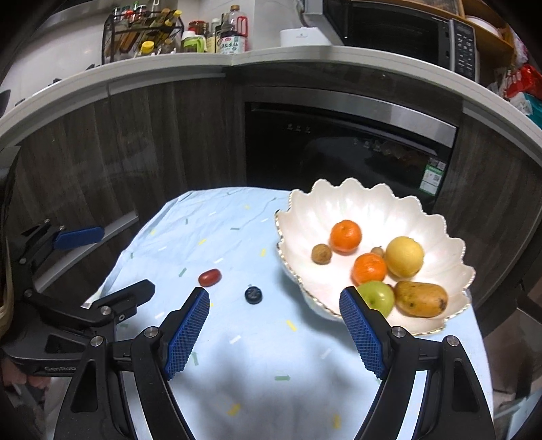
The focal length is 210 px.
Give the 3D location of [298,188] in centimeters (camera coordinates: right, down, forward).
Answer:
(7.4, -13.7, 62.2)

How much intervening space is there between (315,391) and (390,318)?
4.74 inches

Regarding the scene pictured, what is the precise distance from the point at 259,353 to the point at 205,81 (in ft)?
2.10

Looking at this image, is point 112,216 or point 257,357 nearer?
point 257,357

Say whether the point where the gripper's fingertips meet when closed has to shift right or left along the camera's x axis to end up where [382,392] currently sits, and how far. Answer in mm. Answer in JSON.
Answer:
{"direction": "right", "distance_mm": 33}

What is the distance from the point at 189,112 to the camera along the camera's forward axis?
473 millimetres

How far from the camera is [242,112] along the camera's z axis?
584 millimetres

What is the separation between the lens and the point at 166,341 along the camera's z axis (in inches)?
2.65

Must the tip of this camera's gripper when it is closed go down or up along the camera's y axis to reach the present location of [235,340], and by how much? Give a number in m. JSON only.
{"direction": "down", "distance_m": 0.076}

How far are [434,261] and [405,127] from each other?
290 mm

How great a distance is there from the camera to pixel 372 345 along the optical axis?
0.07 m

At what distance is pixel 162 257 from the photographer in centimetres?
27.7

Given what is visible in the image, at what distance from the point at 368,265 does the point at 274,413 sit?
0.629 feet

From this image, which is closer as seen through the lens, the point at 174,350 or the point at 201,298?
the point at 174,350

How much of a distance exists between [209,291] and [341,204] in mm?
248

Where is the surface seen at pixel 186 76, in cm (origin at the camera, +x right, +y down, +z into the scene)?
(-23.3, -41.6, 39.8)

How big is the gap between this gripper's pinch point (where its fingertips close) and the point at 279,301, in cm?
11.9

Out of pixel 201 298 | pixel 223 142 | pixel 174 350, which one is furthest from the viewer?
pixel 223 142

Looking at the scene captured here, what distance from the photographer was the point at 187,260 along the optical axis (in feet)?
0.91

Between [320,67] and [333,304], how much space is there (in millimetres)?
502

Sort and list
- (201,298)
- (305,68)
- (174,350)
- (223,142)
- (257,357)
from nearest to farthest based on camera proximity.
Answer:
1. (174,350)
2. (201,298)
3. (257,357)
4. (305,68)
5. (223,142)

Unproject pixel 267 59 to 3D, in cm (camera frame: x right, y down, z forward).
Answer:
(-1.7, -45.3, 40.3)

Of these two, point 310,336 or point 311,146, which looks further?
point 311,146

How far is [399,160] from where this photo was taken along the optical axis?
39.3 cm

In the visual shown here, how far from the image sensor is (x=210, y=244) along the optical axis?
306mm

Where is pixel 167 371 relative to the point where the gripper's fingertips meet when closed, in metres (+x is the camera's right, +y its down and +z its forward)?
(-0.041, 0.015, -0.071)

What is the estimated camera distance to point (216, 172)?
661 mm
